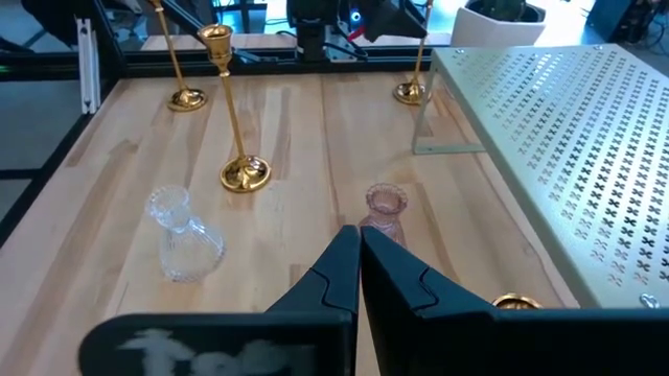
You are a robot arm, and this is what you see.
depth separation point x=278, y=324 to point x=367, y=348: 27.5 centimeters.
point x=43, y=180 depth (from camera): 44.3 centimeters.
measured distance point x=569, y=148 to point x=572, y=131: 2.8 centimeters.
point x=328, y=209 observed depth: 41.9 centimeters.
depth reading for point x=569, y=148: 27.2 centimeters.
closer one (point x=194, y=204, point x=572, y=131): Point x=572, y=131.
